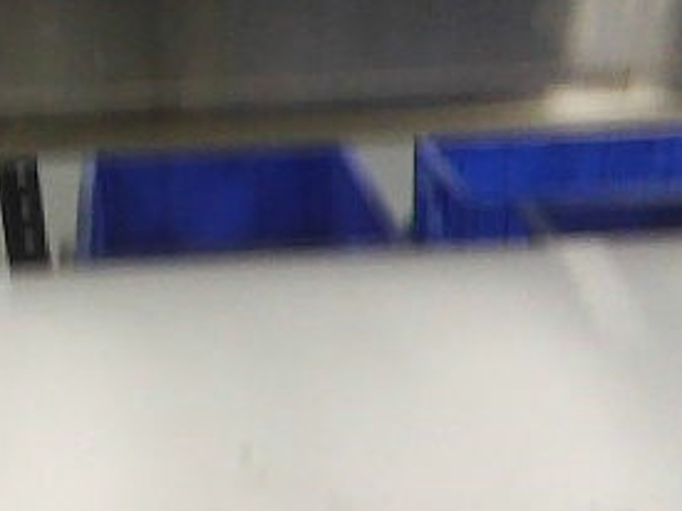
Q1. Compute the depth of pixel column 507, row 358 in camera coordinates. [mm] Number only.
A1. 592

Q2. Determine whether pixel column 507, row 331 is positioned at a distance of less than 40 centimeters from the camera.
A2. no

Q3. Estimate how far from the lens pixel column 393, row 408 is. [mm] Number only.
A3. 555

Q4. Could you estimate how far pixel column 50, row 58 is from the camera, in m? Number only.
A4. 0.590

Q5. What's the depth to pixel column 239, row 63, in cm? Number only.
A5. 60.8

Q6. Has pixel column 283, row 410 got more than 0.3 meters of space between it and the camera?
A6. yes

